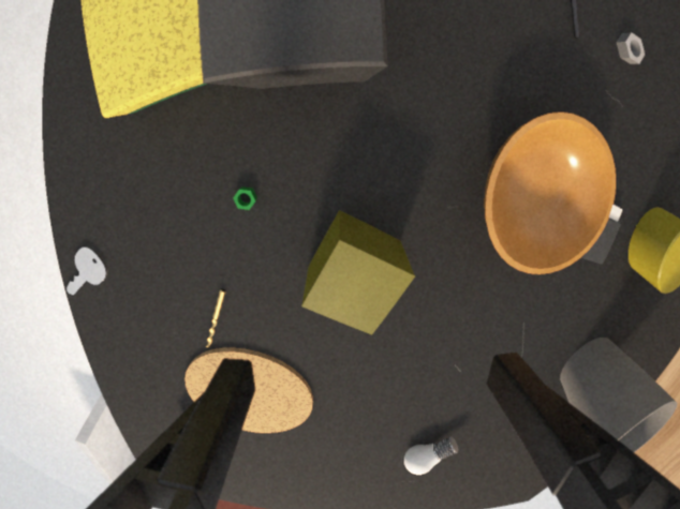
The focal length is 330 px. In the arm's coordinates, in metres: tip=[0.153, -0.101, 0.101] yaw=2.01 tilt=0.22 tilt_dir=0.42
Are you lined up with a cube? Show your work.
Cube: at (356, 274)
Where the gripper would land: (362, 264)
Gap right in the picture ≈ -0.003 m
Gap up in the picture ≈ -0.005 m
Picture right, in the arm's axes = (cos(yaw), sin(yaw)) = (cos(2.01), sin(2.01)) = (-0.425, 0.905)
Picture up, in the arm's axes = (-sin(yaw), cos(yaw)) = (-0.905, -0.425)
Move = gap right × picture right + gap up × picture up = -0.003 × (-0.425, 0.905) + (-0.005) × (-0.905, -0.425) = (0.006, -0.001) m
Goal = tip + move = (0.153, -0.101) + (0.006, -0.001) = (0.159, -0.102) m
Distance to move = √(0.006² + (-0.001)²) = 0.006 m
Lined up (within 0.02 m)? 0.006 < 0.02, so yes
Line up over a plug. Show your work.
Plug: at (605, 238)
Where the gripper would land: (362, 264)
Gap right in the picture ≈ 0.154 m
Gap up in the picture ≈ 0.002 m
Picture right, in the arm's axes = (cos(yaw), sin(yaw)) = (cos(2.01), sin(2.01)) = (-0.425, 0.905)
Picture up, in the arm's axes = (-sin(yaw), cos(yaw)) = (-0.905, -0.425)
Move = gap right × picture right + gap up × picture up = 0.154 × (-0.425, 0.905) + 0.002 × (-0.905, -0.425) = (-0.067, 0.139) m
Goal = tip + move = (0.153, -0.101) + (-0.067, 0.139) = (0.086, 0.038) m
Distance to move = √((-0.067)² + 0.139²) = 0.154 m
Lined up to begin with (within 0.02 m)? 0.154 ≥ 0.02, so no
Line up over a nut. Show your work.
Nut: at (240, 201)
Where the gripper would land: (362, 264)
Gap right in the picture ≈ -0.057 m
Gap up in the picture ≈ 0.016 m
Picture right, in the arm's axes = (cos(yaw), sin(yaw)) = (cos(2.01), sin(2.01)) = (-0.425, 0.905)
Picture up, in the arm's axes = (-sin(yaw), cos(yaw)) = (-0.905, -0.425)
Move = gap right × picture right + gap up × picture up = -0.057 × (-0.425, 0.905) + 0.016 × (-0.905, -0.425) = (0.010, -0.058) m
Goal = tip + move = (0.153, -0.101) + (0.010, -0.058) = (0.163, -0.159) m
Distance to move = √(0.010² + (-0.058)²) = 0.059 m
Lined up to begin with (within 0.02 m)? 0.059 ≥ 0.02, so no
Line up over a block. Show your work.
Block: at (291, 42)
Where the gripper would land: (362, 264)
Gap right in the picture ≈ -0.020 m
Gap up in the picture ≈ 0.078 m
Picture right, in the arm's axes = (cos(yaw), sin(yaw)) = (cos(2.01), sin(2.01)) = (-0.425, 0.905)
Picture up, in the arm's axes = (-sin(yaw), cos(yaw)) = (-0.905, -0.425)
Move = gap right × picture right + gap up × picture up = -0.020 × (-0.425, 0.905) + 0.078 × (-0.905, -0.425) = (-0.062, -0.051) m
Goal = tip + move = (0.153, -0.101) + (-0.062, -0.051) = (0.091, -0.152) m
Distance to move = √((-0.062)² + (-0.051)²) = 0.080 m
Lined up to begin with (within 0.02 m)? 0.080 ≥ 0.02, so no
